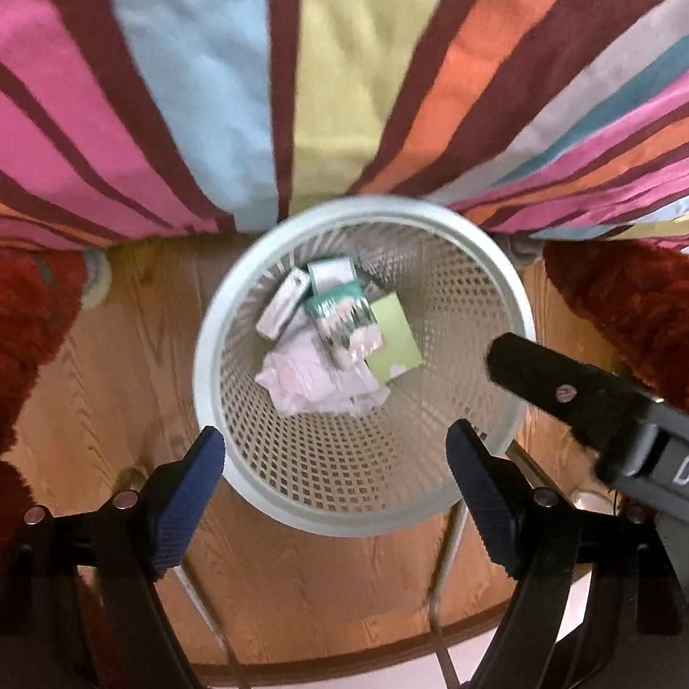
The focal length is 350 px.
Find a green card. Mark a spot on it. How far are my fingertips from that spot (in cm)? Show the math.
Where the fingertips would meet: at (333, 435), depth ≈ 13.1 cm
Green card: at (394, 338), depth ≈ 35.0 cm
Ahead = object depth - fingertip depth = 35.0 - 13.1 = 21.9 cm
Right of the fingertips ≈ 6.1 cm
Down from the fingertips ≈ -4.1 cm
Total distance = √(ahead² + right² + down²) = √(21.9² + 6.1² + (-4.1)²) = 23.1 cm
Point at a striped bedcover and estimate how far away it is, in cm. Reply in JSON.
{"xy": [334, 90], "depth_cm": 7.7}
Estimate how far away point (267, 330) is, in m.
0.32
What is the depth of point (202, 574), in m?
0.49
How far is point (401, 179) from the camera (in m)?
0.15
